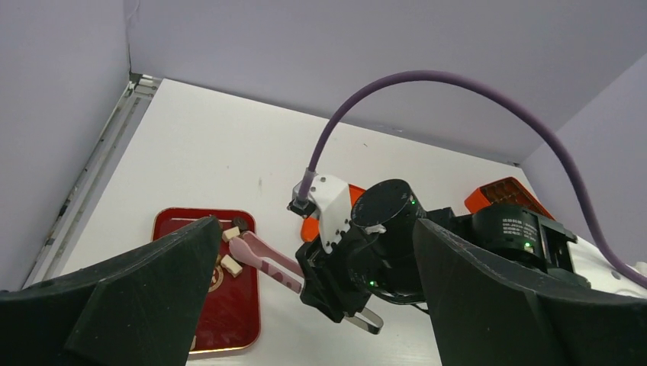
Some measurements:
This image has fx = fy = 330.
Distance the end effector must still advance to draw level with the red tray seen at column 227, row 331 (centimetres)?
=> 6.0
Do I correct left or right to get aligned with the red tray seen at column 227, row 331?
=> left
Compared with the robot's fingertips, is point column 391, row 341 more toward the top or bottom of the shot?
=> bottom
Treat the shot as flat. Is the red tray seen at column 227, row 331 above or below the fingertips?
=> below
